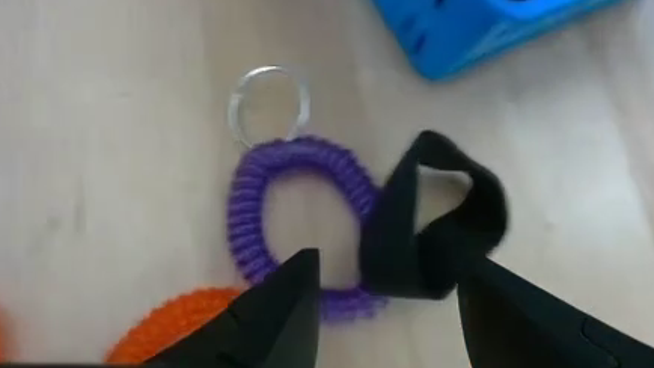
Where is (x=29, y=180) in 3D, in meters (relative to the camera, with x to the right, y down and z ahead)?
(-0.091, -0.001, 0.152)

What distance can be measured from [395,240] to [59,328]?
0.099m

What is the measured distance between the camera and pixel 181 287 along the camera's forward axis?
150 millimetres

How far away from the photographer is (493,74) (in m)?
0.207

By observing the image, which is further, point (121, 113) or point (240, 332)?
point (121, 113)

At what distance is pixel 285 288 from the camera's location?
0.084 metres

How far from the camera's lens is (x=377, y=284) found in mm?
147

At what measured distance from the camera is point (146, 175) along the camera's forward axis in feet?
0.527

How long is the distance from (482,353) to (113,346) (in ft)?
0.341

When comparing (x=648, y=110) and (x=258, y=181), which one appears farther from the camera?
(x=648, y=110)

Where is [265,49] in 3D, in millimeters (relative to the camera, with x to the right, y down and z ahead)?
(-23, -52, 189)

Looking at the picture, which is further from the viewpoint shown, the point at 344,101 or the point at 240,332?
the point at 344,101

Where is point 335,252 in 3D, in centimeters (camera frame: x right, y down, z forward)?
(0.3, 2.3, 16.0)

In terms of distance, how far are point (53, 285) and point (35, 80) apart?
0.070 m

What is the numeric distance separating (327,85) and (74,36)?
0.299 feet

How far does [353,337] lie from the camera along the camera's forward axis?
0.156 metres

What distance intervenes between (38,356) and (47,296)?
0.054 feet

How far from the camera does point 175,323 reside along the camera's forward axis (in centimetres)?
13.8

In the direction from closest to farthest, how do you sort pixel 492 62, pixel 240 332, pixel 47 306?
pixel 240 332
pixel 47 306
pixel 492 62

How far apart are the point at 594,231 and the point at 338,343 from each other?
118 millimetres

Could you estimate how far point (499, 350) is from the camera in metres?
0.082

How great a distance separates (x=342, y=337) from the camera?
155 mm

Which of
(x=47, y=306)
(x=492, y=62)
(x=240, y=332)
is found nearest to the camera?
(x=240, y=332)
